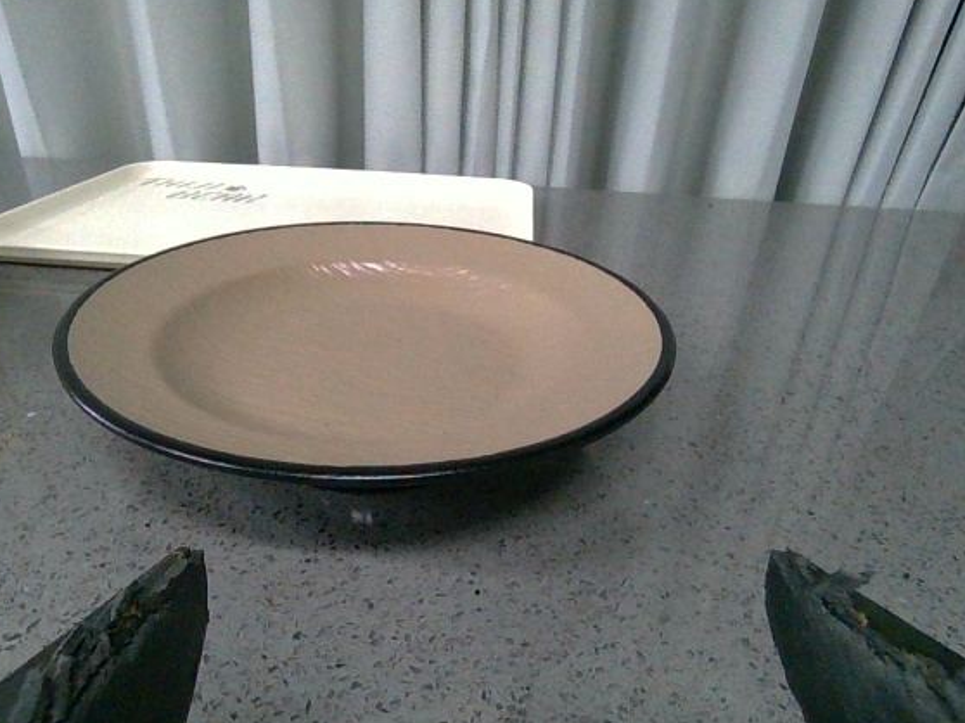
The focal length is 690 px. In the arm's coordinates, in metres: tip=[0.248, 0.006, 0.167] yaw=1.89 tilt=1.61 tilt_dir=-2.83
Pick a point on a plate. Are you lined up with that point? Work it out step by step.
Plate: at (365, 338)
Going straight down, the gripper lands: below the picture
Gap right in the picture ~ -0.031 m
Gap up in the picture ~ 0.207 m
Picture right, in the arm's axes = (cos(yaw), sin(yaw)) = (cos(1.89), sin(1.89)) = (-0.314, 0.949)
Picture up, in the arm's axes = (-sin(yaw), cos(yaw)) = (-0.949, -0.314)
Move = gap right * picture right + gap up * picture up = -0.031 * (-0.314, 0.949) + 0.207 * (-0.949, -0.314) = (-0.187, -0.094) m
Goal = tip + move = (0.248, 0.006) + (-0.187, -0.094) = (0.061, -0.088) m
Length of the move = sqrt((-0.187)**2 + (-0.094)**2) = 0.209 m
Lined up (within 0.02 m)? 0.209 >= 0.02, so no
